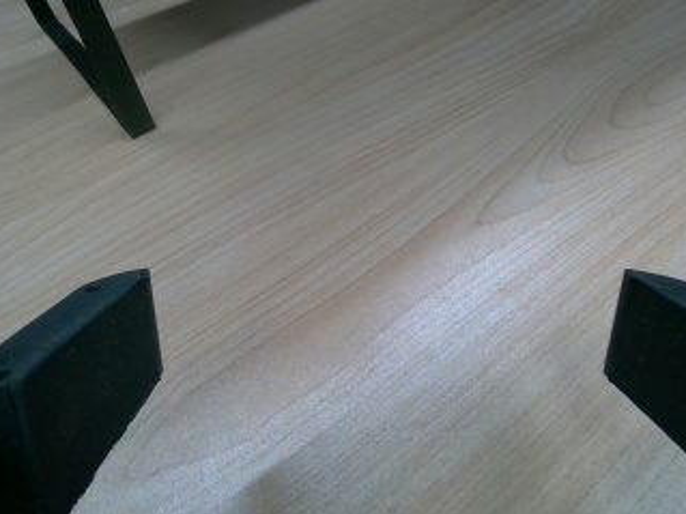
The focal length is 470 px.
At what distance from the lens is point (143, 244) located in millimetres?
214

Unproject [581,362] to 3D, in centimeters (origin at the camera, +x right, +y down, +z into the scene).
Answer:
(7.9, 3.5, 15.6)

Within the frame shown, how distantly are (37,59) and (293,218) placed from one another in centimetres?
29.0

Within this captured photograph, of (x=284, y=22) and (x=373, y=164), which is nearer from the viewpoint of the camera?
(x=373, y=164)

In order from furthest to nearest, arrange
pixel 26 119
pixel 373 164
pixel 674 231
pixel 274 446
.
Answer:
1. pixel 26 119
2. pixel 373 164
3. pixel 674 231
4. pixel 274 446

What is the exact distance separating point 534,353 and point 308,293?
0.09 m

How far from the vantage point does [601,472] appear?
135mm

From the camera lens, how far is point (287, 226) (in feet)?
0.69

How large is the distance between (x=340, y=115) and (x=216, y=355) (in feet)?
0.50

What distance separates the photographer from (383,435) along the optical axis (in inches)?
5.82

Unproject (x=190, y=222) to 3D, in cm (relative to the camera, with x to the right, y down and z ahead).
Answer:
(-7.2, -1.6, 22.0)

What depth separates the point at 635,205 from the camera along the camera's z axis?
19.6cm

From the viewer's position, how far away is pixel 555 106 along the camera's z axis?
244mm

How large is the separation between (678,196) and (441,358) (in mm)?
126

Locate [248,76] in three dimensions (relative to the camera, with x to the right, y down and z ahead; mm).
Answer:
(-61, -116, 300)

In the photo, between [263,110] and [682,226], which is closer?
[682,226]

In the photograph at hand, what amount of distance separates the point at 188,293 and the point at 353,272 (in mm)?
69

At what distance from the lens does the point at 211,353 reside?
0.17 metres

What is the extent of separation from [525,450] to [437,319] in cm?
5.2

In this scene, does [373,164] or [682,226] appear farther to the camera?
[373,164]

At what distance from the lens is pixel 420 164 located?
0.746 feet

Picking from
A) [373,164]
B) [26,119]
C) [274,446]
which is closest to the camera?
[274,446]

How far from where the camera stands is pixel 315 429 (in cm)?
15.1
